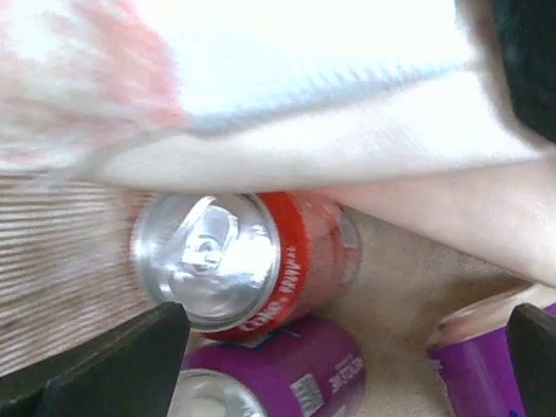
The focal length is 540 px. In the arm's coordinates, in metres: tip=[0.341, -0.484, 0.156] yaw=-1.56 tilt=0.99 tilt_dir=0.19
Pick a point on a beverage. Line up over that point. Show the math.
Beverage: at (250, 261)
Where the gripper would land: (413, 305)
Error right in the picture ~ -0.040 m
Error up in the picture ~ 0.016 m
Picture right, in the arm's axes = (cos(yaw), sin(yaw)) = (cos(-1.56), sin(-1.56)) = (0.011, -1.000)
Picture up, in the arm's axes = (-sin(yaw), cos(yaw)) = (1.000, 0.011)
Move = error right * picture right + error up * picture up = -0.040 * (0.011, -1.000) + 0.016 * (1.000, 0.011) = (0.016, 0.040) m
New position = tip + move = (0.341, -0.484) + (0.016, 0.040) = (0.357, -0.444) m
Distance to move = sqrt(0.016**2 + 0.040**2) = 0.043 m
Lined up before moving (within 0.02 m)? 0.043 >= 0.02, so no
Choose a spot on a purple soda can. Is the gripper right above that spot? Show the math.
Purple soda can: at (260, 401)
Where the gripper would land: (413, 305)
Error right in the picture ~ -0.036 m
Error up in the picture ~ -0.031 m
Picture right, in the arm's axes = (cos(yaw), sin(yaw)) = (cos(-1.56), sin(-1.56)) = (0.011, -1.000)
Picture up, in the arm's axes = (-sin(yaw), cos(yaw)) = (1.000, 0.011)
Move = error right * picture right + error up * picture up = -0.036 * (0.011, -1.000) + (-0.031) * (1.000, 0.011) = (-0.031, 0.036) m
New position = tip + move = (0.341, -0.484) + (-0.031, 0.036) = (0.310, -0.448) m
Distance to move = sqrt((-0.031)**2 + 0.036**2) = 0.048 m
Lined up (within 0.02 m)? 0.048 >= 0.02, so no
